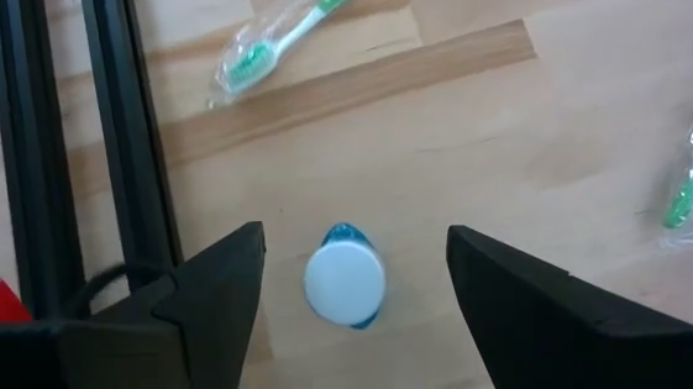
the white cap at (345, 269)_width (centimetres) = 2.2
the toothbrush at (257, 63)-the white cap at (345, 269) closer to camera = white cap
